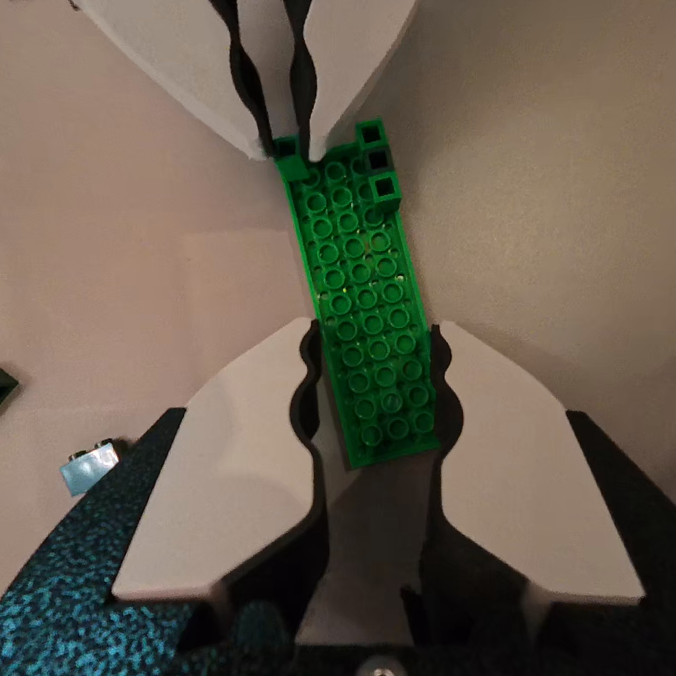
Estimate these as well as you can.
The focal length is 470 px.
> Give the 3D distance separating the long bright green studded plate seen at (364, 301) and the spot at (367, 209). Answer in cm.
2.8cm
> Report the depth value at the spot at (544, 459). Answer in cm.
7.9cm
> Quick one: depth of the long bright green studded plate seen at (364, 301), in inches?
5.6in
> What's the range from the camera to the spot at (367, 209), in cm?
14.4cm
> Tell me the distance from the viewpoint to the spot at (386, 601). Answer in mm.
137mm
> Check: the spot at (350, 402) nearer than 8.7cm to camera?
nope
